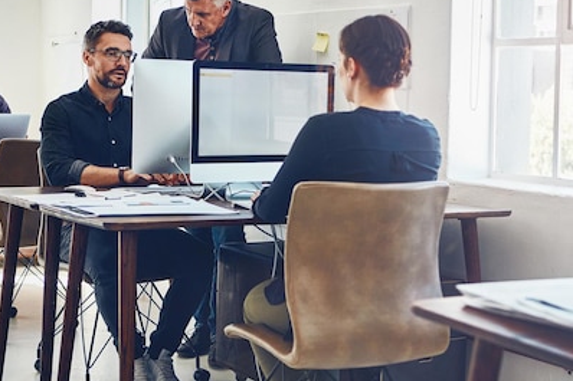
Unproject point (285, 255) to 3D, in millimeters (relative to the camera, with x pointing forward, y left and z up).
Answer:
(2612, 2, -147)

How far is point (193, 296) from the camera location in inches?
150

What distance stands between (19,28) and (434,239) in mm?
5259

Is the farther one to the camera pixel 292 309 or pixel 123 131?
pixel 123 131

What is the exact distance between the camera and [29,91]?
24.5 feet

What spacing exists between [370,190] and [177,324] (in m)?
1.42

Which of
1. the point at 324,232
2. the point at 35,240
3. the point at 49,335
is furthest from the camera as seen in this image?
the point at 35,240

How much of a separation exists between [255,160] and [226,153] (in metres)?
0.10

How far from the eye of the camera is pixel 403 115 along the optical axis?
9.41 feet

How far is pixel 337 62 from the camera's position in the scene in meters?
4.24

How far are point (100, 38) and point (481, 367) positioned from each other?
251 cm

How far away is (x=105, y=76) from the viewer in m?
3.96

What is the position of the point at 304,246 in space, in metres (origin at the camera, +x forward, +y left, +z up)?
(2.59, -0.04, -0.13)

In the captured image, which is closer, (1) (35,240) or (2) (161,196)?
(2) (161,196)

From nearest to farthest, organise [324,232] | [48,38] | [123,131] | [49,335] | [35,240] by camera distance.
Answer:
[324,232] < [49,335] < [123,131] < [35,240] < [48,38]

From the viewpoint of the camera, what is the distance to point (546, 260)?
11.0ft

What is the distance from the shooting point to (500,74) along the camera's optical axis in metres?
3.75

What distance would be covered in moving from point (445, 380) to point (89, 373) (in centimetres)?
148

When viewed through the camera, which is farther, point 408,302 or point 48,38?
point 48,38

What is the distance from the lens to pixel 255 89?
3.57m

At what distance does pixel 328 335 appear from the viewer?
2.65m

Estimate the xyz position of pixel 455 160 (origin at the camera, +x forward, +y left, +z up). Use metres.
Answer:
(3.74, -0.55, 0.10)

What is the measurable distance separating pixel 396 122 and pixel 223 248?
4.05ft
